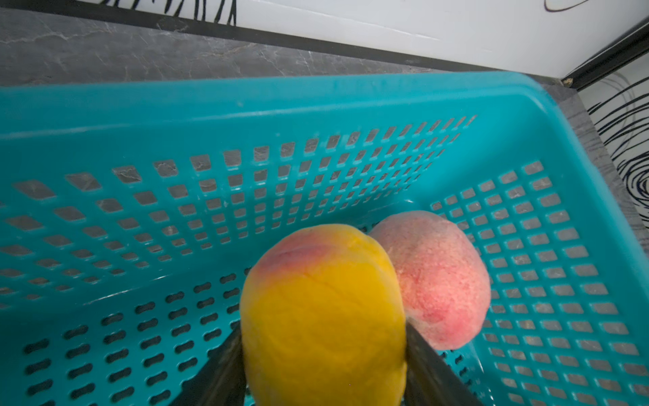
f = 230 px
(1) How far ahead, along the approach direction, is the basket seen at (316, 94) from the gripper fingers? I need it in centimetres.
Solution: About 2.7 centimetres along the axis.
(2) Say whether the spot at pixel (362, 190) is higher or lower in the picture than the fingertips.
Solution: In the picture, the spot at pixel (362, 190) appears higher than the fingertips.
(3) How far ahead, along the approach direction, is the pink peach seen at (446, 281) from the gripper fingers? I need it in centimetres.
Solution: About 2.7 centimetres along the axis.
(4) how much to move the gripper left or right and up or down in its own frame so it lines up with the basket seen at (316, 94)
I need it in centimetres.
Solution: It's 0.2 centimetres left and 8.4 centimetres up in the gripper's frame.
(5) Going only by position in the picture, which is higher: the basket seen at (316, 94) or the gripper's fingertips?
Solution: The basket seen at (316, 94) is higher in the picture.
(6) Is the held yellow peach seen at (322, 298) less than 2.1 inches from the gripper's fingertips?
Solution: Yes.
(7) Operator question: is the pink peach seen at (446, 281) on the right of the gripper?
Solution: Yes.
